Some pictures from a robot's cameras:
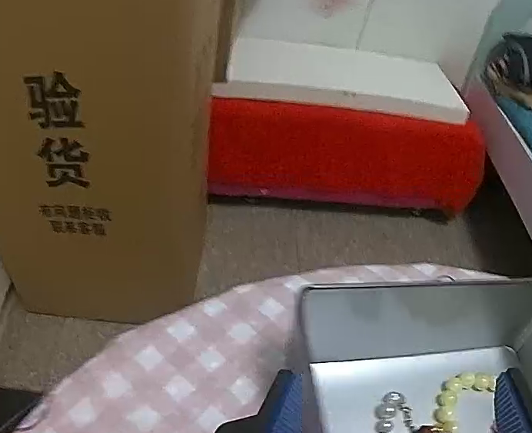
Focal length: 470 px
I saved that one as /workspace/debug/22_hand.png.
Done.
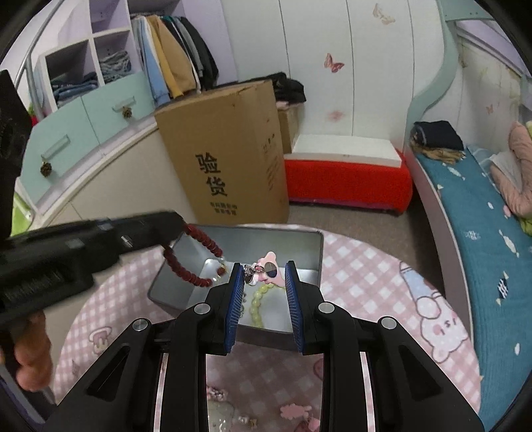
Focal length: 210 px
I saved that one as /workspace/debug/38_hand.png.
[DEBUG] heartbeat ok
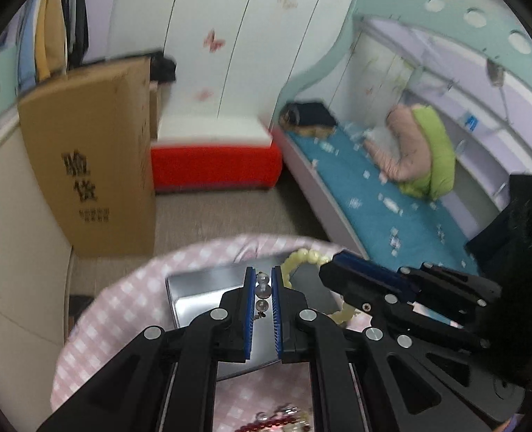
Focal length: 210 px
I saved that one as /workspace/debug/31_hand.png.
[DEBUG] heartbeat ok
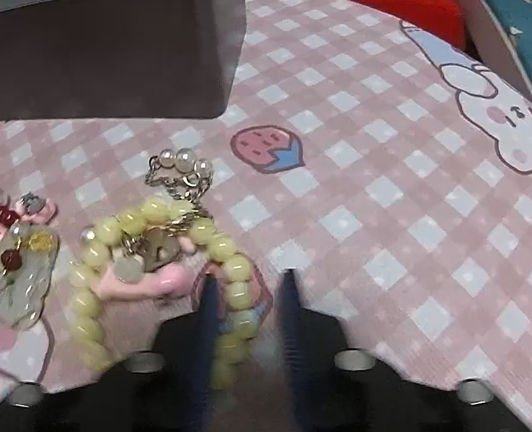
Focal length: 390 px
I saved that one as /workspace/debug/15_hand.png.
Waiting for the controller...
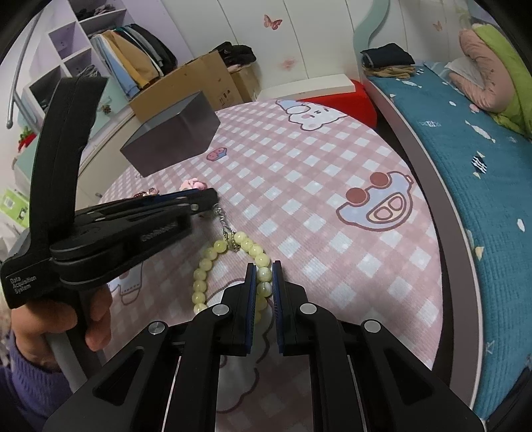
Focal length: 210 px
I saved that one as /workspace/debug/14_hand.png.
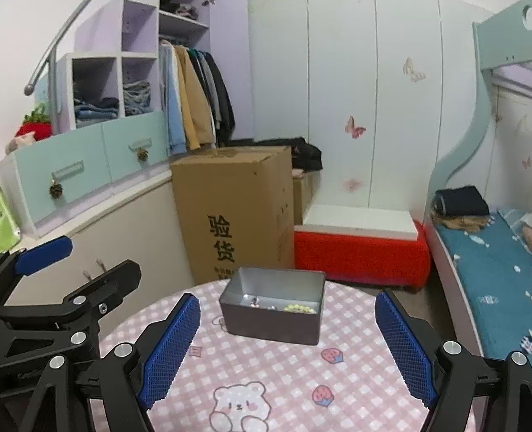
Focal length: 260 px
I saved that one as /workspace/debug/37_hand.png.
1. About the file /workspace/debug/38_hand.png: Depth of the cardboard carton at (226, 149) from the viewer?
0.75 m
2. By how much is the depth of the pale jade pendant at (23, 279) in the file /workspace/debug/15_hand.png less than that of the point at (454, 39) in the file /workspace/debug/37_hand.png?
0.82 m
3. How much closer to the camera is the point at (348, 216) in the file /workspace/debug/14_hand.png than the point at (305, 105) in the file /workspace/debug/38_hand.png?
1.04 m
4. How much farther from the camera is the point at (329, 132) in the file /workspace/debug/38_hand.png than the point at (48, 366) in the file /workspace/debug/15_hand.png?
1.14 m
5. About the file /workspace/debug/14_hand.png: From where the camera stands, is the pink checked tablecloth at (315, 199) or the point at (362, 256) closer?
the point at (362, 256)
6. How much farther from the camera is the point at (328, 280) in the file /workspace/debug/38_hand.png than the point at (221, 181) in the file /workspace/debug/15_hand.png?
0.05 m
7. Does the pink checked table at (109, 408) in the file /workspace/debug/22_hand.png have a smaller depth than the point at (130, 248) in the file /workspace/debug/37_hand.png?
yes
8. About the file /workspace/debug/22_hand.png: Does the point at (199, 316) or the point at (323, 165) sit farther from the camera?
the point at (323, 165)
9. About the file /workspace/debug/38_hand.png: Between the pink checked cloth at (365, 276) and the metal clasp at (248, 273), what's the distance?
0.15 m
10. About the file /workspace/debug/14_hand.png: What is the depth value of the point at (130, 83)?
0.78 m
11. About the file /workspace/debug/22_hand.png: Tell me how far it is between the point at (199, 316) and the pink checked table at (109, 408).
0.07 m
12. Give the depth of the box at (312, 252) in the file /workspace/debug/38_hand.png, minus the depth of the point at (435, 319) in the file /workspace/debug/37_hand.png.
-0.90 m
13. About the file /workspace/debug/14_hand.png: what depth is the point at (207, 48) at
1.05 m
